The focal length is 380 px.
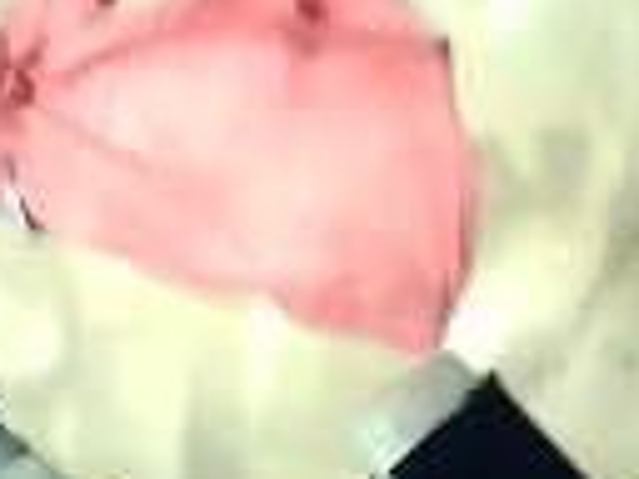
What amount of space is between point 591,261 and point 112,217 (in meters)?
0.337

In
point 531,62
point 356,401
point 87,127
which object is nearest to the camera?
point 531,62

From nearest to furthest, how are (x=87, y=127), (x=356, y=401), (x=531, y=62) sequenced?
(x=531, y=62) → (x=356, y=401) → (x=87, y=127)

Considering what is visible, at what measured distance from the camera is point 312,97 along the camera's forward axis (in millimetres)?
249

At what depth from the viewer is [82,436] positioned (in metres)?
0.343

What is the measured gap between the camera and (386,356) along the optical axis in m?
0.250

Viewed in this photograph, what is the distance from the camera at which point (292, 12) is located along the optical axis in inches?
8.63

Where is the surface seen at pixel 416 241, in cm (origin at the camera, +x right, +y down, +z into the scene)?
(6.0, 0.1, 23.0)

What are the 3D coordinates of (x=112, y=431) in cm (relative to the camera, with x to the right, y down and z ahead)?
(-21.3, 20.1, 32.7)

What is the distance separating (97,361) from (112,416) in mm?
61

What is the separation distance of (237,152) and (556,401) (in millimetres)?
284

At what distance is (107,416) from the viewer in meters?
0.328

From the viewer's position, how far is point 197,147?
27.2 centimetres

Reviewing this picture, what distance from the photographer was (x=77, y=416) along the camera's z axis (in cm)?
34.2

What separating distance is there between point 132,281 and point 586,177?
0.354m

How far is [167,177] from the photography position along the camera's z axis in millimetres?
259

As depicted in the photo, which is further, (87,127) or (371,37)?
(87,127)

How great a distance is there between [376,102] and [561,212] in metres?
0.136

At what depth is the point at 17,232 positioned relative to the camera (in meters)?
0.350

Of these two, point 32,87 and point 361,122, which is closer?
point 361,122

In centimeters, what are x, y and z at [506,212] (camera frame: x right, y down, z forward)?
(11.7, -1.8, 22.5)

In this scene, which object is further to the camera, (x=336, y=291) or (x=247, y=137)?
(x=247, y=137)
